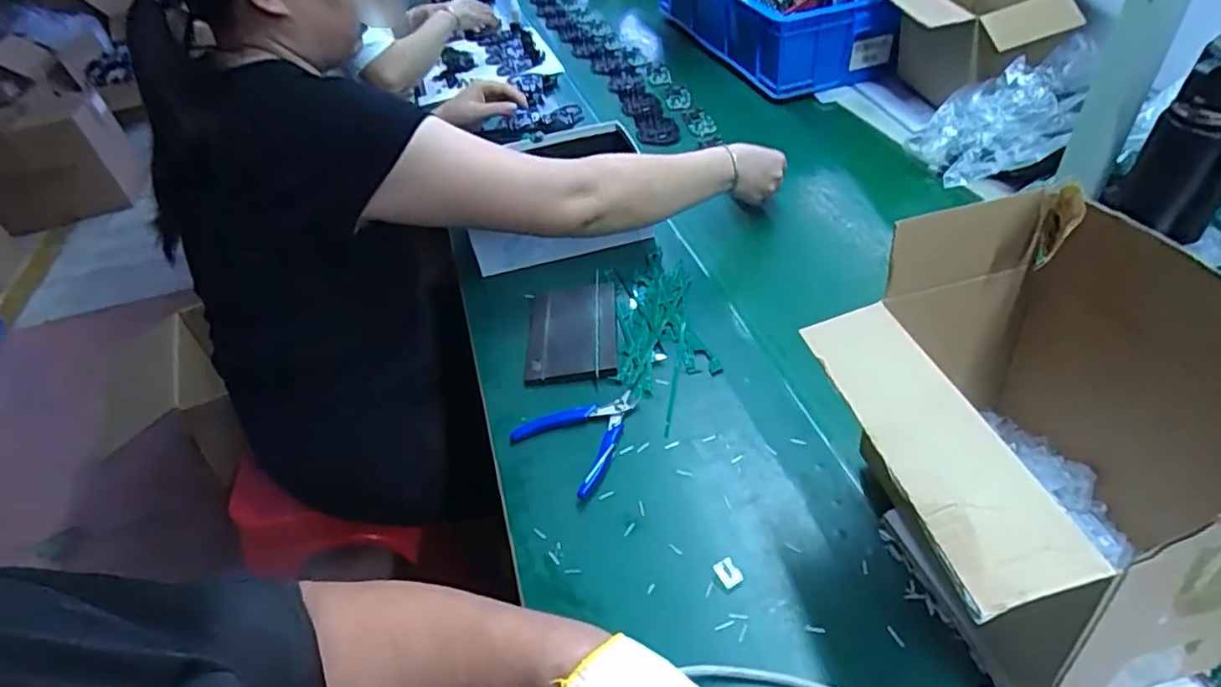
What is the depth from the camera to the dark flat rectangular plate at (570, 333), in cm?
71.8
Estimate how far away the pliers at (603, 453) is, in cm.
62.4
